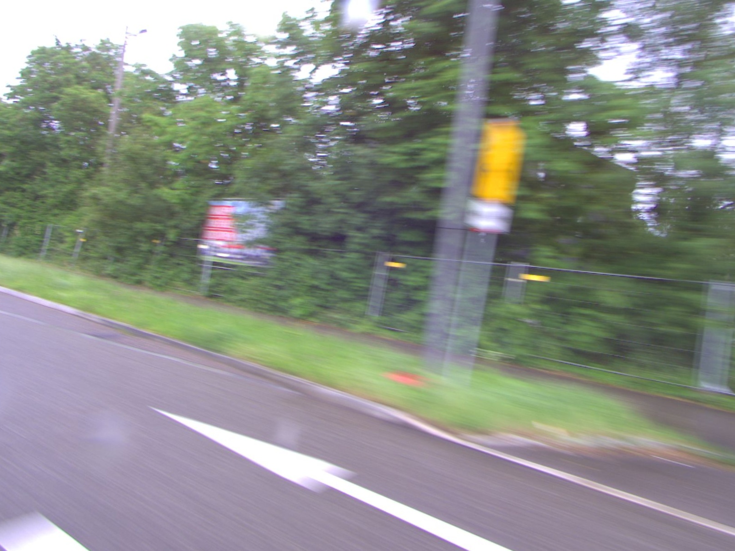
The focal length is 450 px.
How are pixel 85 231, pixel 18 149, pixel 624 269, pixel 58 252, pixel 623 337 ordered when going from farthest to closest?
1. pixel 18 149
2. pixel 58 252
3. pixel 85 231
4. pixel 623 337
5. pixel 624 269

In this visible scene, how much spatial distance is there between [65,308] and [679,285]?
501 inches

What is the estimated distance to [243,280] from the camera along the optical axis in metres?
15.6

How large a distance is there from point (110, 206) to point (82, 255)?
541 cm

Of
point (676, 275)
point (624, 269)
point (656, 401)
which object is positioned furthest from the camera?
point (624, 269)

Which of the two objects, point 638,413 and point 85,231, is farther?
point 85,231

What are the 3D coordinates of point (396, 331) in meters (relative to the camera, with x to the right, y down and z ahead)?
(0.76, 1.41, 11.65)

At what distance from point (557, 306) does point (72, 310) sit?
35.5ft

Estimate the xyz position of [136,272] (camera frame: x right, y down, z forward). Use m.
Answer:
(-8.98, -0.12, 17.75)

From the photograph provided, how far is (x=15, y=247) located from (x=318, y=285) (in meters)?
22.2

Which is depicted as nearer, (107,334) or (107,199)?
(107,334)

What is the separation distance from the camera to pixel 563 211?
10956 mm

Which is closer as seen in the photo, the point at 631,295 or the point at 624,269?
the point at 631,295

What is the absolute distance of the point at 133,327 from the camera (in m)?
8.53

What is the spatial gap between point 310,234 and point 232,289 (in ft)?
11.9

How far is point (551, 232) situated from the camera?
1169 cm

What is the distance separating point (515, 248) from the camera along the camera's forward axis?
41.2ft

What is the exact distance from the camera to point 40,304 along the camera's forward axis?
35.4 feet

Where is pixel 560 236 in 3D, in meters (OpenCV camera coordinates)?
(4.99, -0.97, 11.69)

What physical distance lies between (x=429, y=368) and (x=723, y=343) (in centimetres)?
617

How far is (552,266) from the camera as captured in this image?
9755mm

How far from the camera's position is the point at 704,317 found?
27.9 feet

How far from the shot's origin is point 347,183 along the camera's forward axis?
41.4 feet
